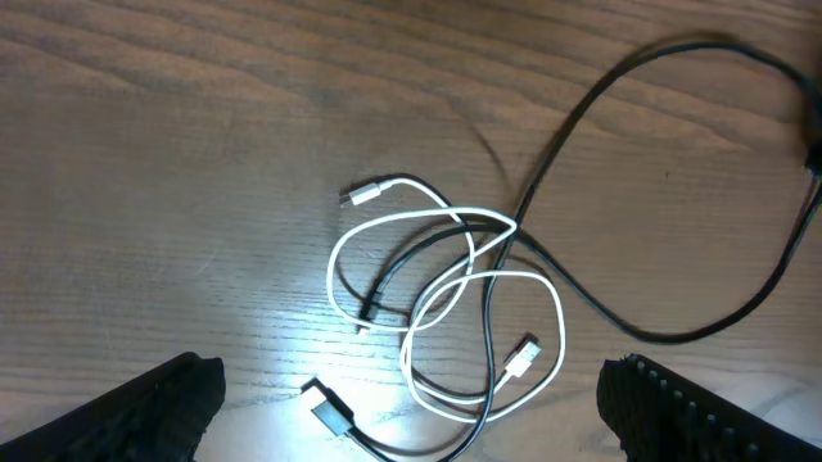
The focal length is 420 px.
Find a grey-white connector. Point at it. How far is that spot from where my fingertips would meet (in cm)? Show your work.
Where the fingertips would meet: pixel (410, 379), depth ≈ 9.5 cm
Grey-white connector: pixel (520, 359), depth ≈ 28.2 cm
Forward = object depth - fingertip depth = 28.2 - 9.5 = 18.7 cm
Right of the fingertips ≈ 7.3 cm
Down from the fingertips ≈ 5.3 cm
Distance = √(forward² + right² + down²) = √(18.7² + 7.3² + 5.3²) = 20.8 cm
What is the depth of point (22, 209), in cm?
21.9
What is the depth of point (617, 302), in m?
0.288
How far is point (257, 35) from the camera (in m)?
0.217
